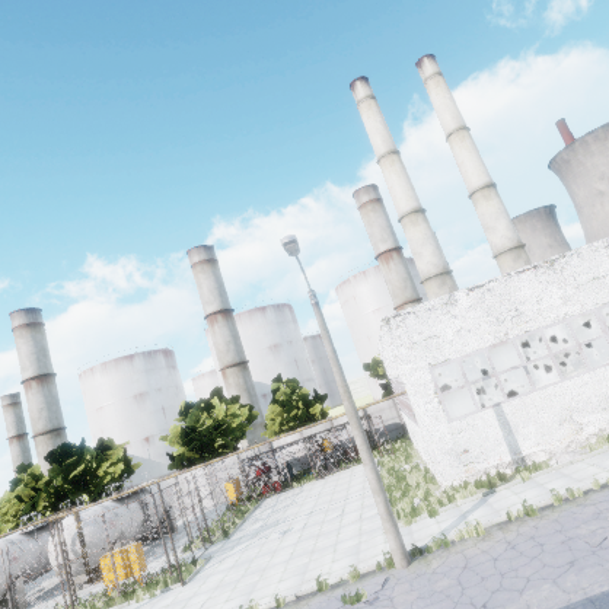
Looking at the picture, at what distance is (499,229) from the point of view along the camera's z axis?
1554 inches

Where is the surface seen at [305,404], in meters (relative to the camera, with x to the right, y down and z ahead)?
(0.30, 8.94, 42.83)

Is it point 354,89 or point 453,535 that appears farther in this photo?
point 354,89

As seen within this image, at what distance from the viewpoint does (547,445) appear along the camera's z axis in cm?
1904

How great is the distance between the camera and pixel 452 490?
1902cm

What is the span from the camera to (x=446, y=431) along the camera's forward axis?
19.8m

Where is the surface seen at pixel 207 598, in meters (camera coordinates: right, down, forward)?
(-3.51, 11.02, 18.60)

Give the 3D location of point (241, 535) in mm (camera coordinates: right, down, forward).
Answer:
(-3333, 12755, 27030)

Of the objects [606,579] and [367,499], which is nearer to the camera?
[606,579]

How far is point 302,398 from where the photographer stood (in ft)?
148

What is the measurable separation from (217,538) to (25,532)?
13.2 meters

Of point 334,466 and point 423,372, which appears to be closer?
point 423,372

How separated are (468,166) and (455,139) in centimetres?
306

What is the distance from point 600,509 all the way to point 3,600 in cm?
3229

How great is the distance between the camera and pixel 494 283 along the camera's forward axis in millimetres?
20417

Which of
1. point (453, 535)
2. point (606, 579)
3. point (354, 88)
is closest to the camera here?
point (606, 579)

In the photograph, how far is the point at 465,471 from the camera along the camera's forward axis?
19399mm

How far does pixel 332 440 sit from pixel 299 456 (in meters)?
3.24

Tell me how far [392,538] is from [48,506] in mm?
40457

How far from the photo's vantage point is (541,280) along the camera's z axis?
2012 centimetres

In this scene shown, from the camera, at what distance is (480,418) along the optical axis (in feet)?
64.4

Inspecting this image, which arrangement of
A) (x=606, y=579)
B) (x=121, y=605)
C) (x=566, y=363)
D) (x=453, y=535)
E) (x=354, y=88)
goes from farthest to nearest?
1. (x=354, y=88)
2. (x=566, y=363)
3. (x=121, y=605)
4. (x=453, y=535)
5. (x=606, y=579)

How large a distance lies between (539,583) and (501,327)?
1164 cm
